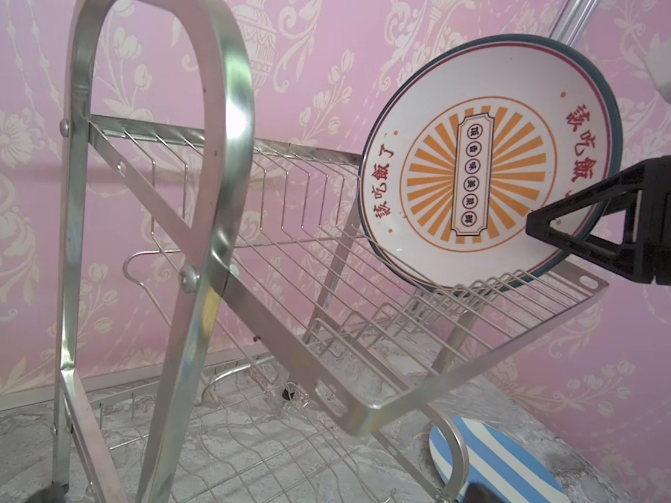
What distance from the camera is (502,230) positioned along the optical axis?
14.58 inches

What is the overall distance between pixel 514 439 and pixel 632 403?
0.696 feet

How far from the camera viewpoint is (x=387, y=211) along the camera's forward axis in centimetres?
41.3

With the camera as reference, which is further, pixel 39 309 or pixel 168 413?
pixel 39 309

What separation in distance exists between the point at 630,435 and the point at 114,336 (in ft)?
2.776

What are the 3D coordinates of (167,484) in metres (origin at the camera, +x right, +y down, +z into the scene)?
(-0.080, 0.104, 0.177)

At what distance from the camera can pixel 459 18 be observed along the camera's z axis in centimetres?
64.2

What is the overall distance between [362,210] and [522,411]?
59.1 cm

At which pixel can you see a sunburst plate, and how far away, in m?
(477,170), 0.383 m

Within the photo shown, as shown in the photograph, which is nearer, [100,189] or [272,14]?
[100,189]

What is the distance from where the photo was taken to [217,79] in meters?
0.121

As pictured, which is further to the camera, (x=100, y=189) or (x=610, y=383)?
(x=610, y=383)

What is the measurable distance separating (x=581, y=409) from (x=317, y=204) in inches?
23.81

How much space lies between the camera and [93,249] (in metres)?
0.415

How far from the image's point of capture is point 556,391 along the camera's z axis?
843 mm

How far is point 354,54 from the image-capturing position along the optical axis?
54.2 centimetres

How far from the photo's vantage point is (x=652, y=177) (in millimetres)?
269

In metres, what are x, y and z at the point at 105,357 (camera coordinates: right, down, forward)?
(-0.305, 0.131, 0.486)
